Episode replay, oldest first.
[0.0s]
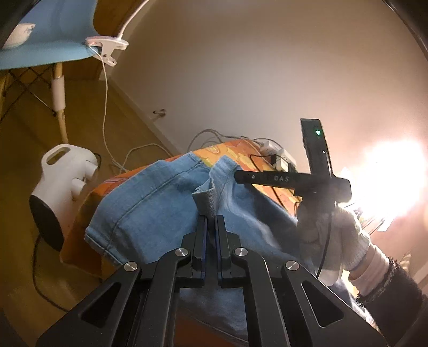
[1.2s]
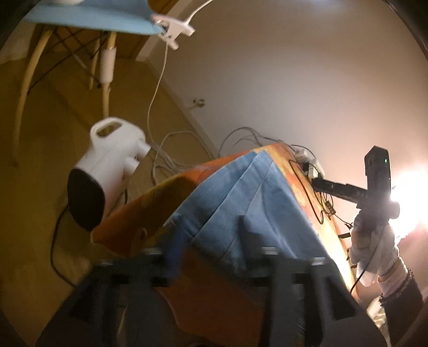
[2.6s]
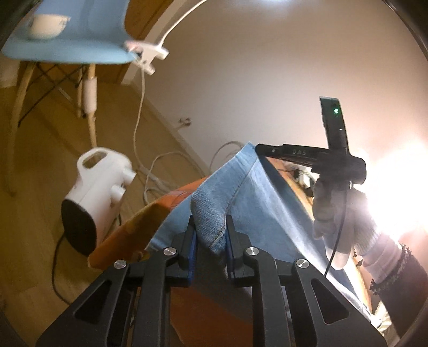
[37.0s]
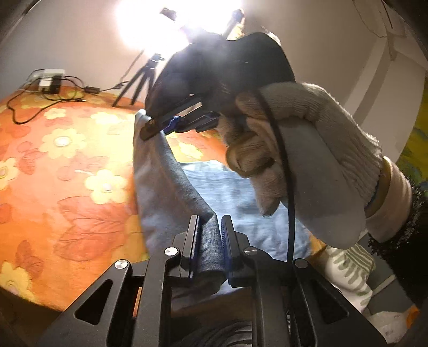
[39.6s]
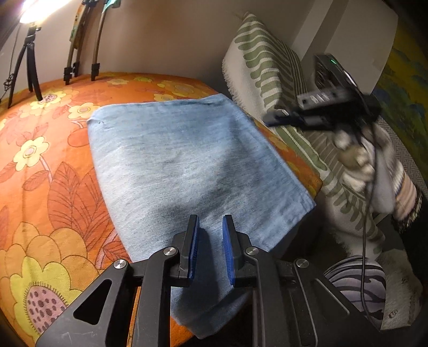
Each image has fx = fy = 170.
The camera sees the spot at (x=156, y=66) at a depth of 47.7 centimetres.
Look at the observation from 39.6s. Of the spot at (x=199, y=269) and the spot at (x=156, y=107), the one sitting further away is the spot at (x=156, y=107).
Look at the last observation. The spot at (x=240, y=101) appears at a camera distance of 54.6 centimetres.
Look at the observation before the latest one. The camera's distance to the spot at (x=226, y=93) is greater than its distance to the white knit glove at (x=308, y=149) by 2.0 centimetres.
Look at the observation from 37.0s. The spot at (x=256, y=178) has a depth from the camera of 8.7 centimetres.
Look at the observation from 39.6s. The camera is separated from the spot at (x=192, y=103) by 21.9 centimetres.
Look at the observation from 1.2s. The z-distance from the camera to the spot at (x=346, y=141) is 50.0 centimetres.
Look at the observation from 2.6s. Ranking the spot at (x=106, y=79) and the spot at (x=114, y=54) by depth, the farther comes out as the spot at (x=106, y=79).
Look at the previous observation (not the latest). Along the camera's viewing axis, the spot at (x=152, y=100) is 12.7 centimetres out.
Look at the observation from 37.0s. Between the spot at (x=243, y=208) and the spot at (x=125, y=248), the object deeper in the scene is the spot at (x=243, y=208).
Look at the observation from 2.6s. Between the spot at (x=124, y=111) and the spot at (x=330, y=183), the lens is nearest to the spot at (x=330, y=183).
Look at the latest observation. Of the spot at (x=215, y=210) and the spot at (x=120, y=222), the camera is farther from the spot at (x=215, y=210).
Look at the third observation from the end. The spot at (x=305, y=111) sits 56.4 centimetres from the camera.
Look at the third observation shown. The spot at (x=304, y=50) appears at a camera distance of 47.4 centimetres.
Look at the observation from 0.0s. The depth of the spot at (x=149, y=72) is 79.3 centimetres.
